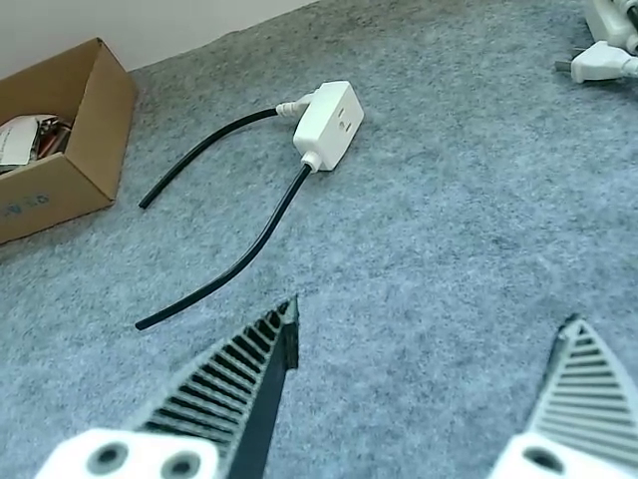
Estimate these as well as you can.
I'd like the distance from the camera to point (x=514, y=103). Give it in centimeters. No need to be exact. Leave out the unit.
30
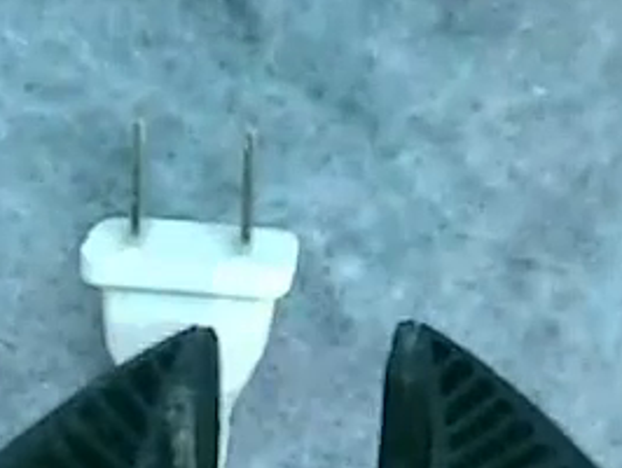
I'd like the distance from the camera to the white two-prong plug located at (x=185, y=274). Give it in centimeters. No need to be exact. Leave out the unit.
13
